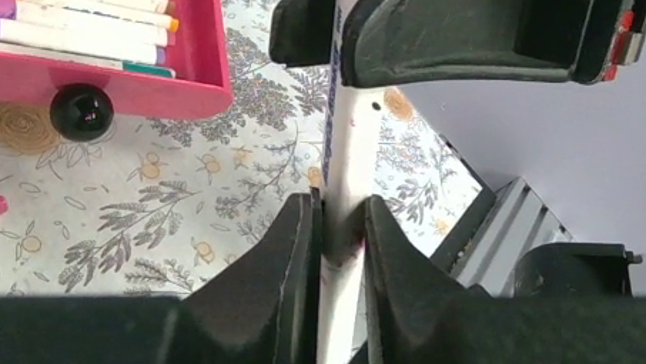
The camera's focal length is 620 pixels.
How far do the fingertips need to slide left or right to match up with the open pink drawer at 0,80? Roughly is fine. 166 mm left
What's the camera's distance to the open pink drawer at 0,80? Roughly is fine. 294 mm
